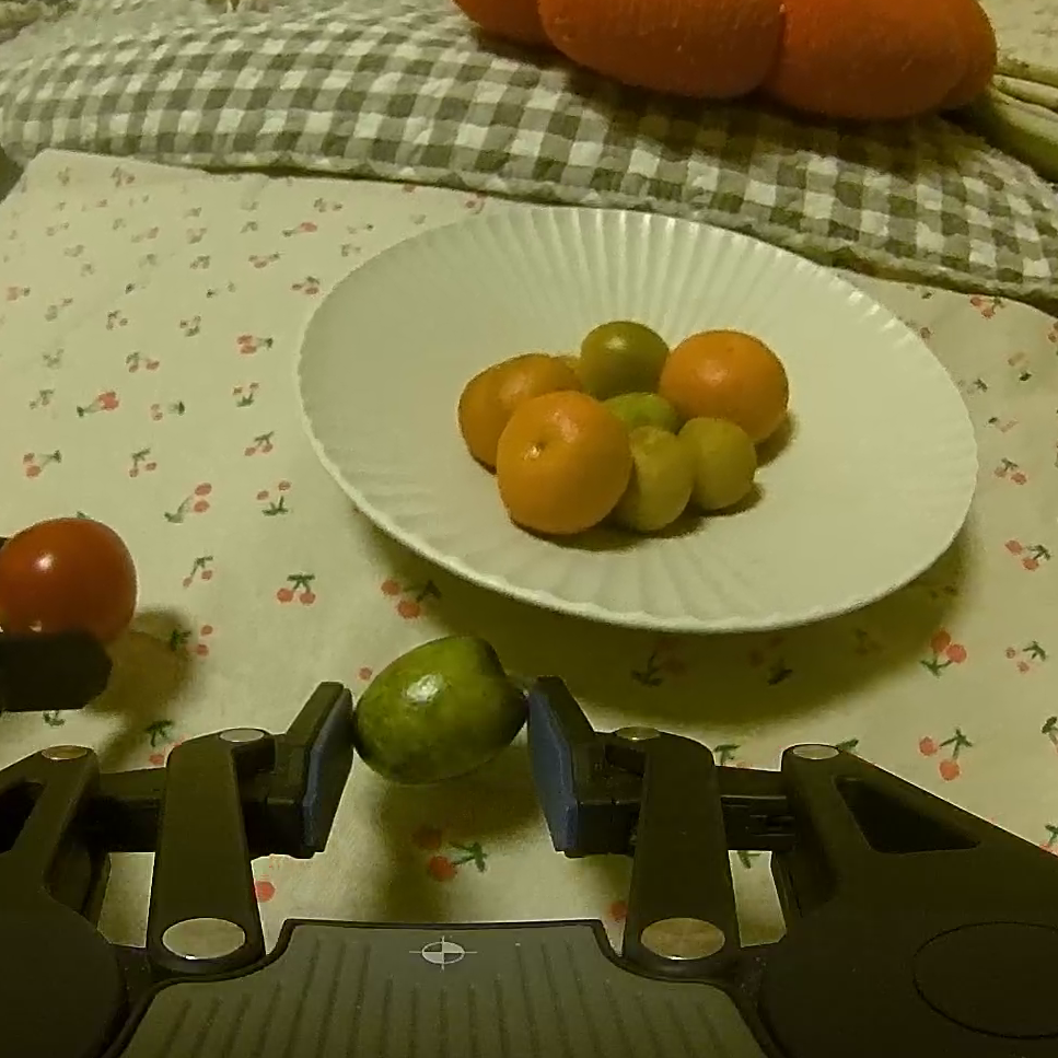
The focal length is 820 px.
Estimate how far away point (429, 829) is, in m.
0.17
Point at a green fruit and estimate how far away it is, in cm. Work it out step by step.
Location: (439, 709)
Opposite edges: (372, 767), (502, 663)
Size in the image = sqrt((502 - 372)^2 + (767 - 663)^2) = 166 px
Physical size: about 2.8 cm
Distance from the camera = focal length * physical size / size in the image = 820 * 2.8 / 166 = 13.8 cm
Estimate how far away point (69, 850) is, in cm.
7.1
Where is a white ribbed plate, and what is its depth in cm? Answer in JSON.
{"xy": [860, 448], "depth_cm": 23.4}
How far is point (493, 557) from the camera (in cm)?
18.4
